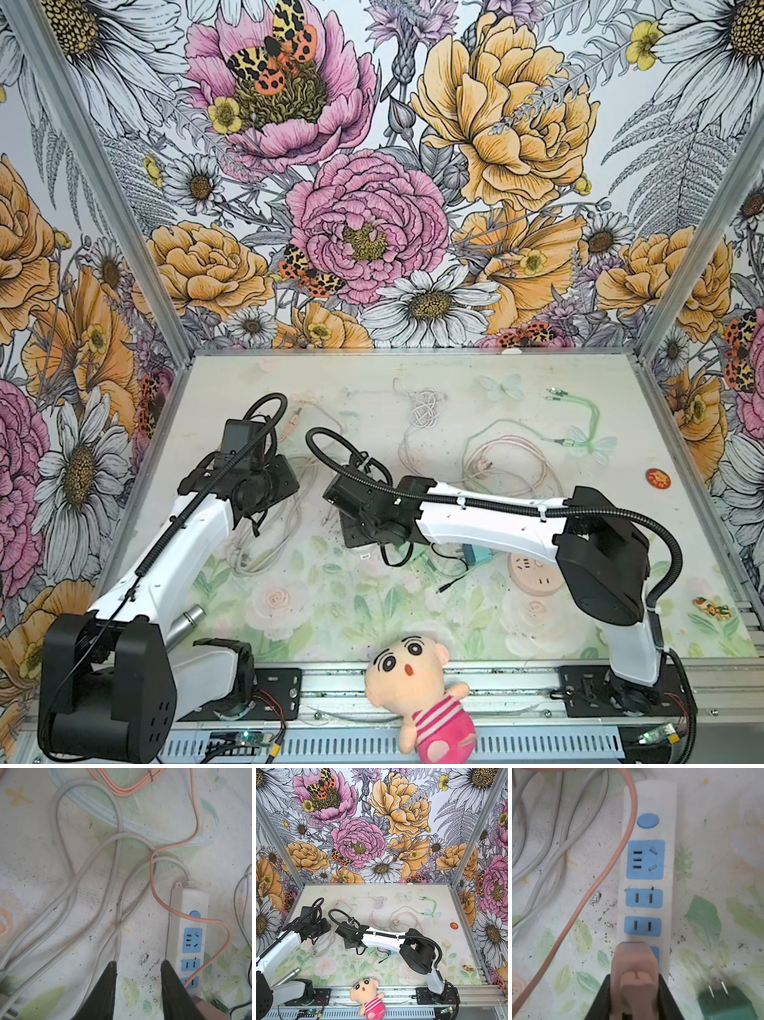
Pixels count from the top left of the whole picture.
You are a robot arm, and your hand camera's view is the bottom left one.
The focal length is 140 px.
Horizontally, the power strip located at x=189, y=903 is offset from the gripper to the right.
Moving straight along its axis, the tool tip reaches the level of the power strip located at x=189, y=903 after 11.2 cm.
